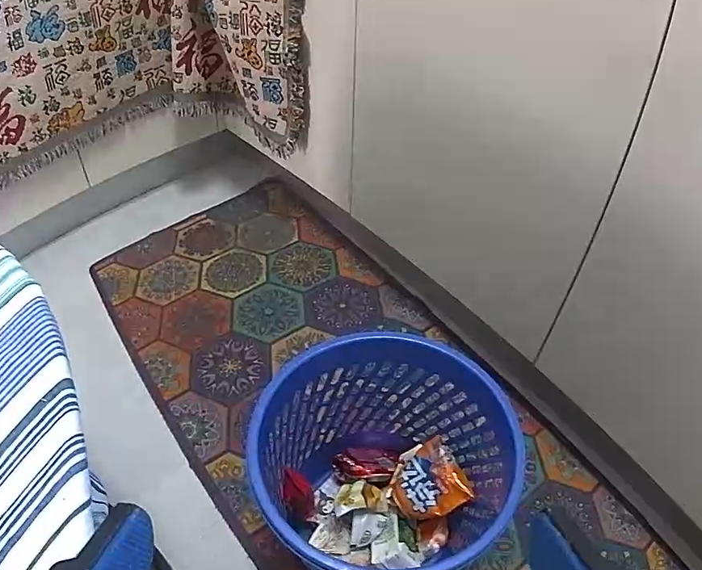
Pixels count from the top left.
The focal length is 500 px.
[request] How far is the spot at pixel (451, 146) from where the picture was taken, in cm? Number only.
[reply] 62.0
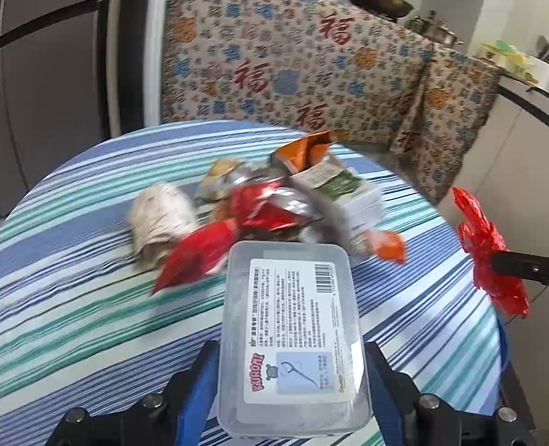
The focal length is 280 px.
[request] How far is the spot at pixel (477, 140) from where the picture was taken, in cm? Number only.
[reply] 75.8
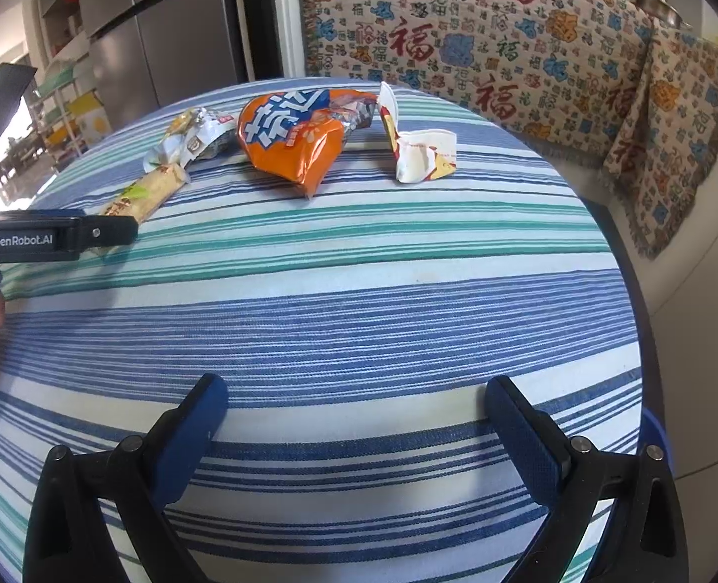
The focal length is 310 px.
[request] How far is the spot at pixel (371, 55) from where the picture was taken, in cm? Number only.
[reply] 64.5
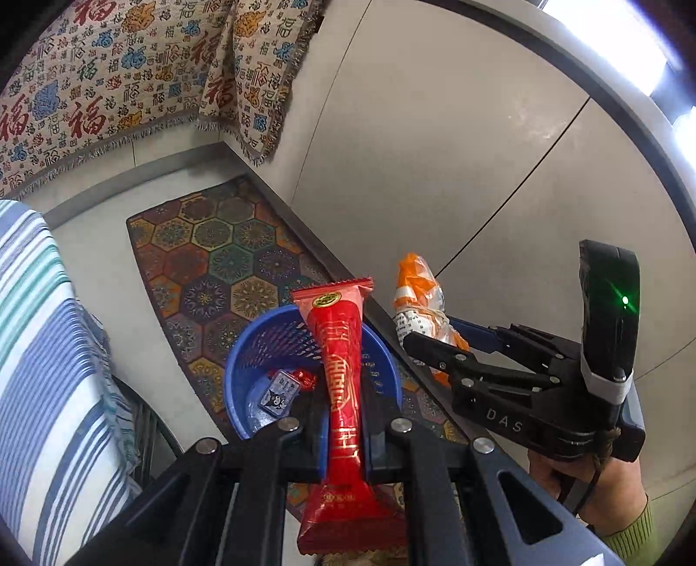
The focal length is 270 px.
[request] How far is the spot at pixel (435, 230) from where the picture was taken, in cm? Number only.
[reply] 43.6
